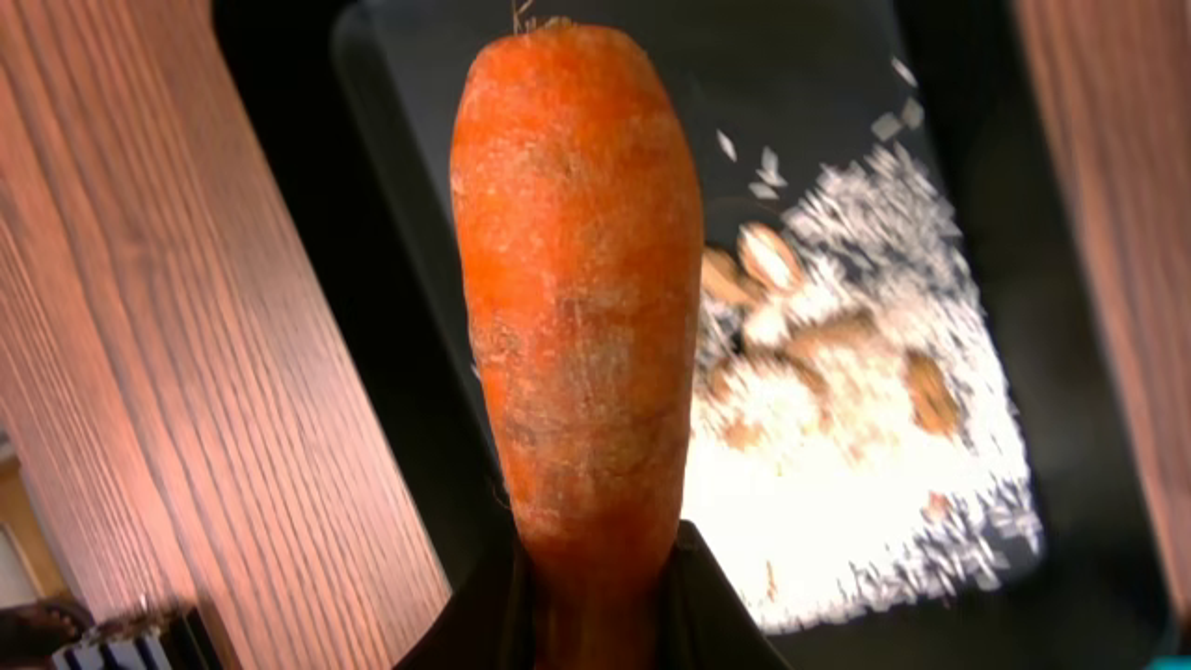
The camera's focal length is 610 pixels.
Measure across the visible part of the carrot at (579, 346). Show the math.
True size ≈ 2.4 cm
Edge pixels: (477, 360), (693, 331)
Size in pixels = √((693 − 477)² + (360 − 331)²) = 218 px
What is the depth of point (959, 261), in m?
0.177
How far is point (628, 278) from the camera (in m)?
0.061
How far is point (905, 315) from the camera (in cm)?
18.1
